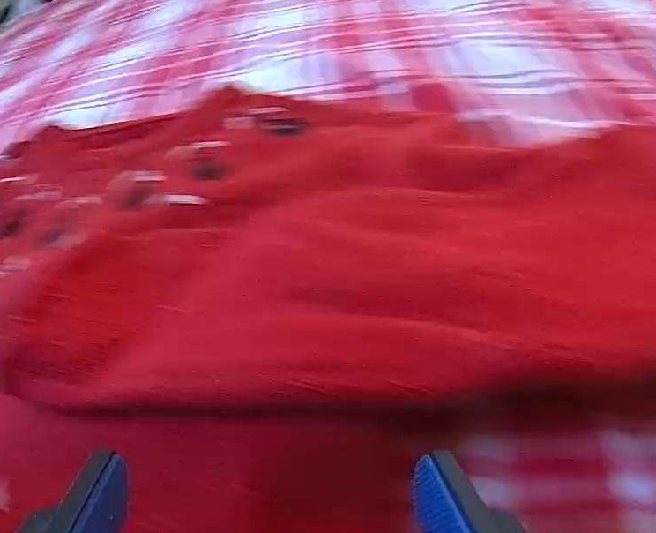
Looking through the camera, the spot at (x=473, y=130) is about 28 cm away.
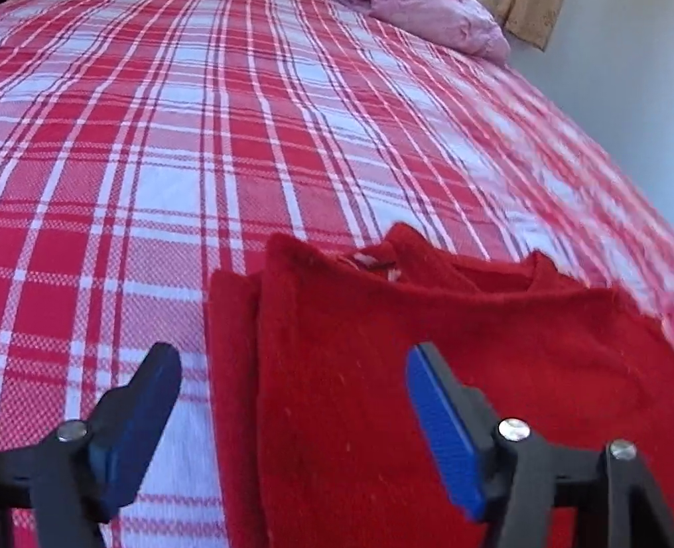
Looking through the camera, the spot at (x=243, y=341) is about 17 cm away.
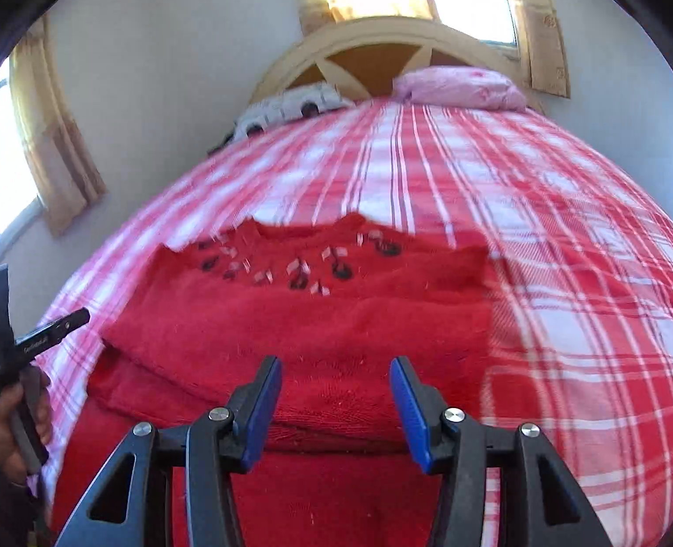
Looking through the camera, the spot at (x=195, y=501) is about 4 cm away.
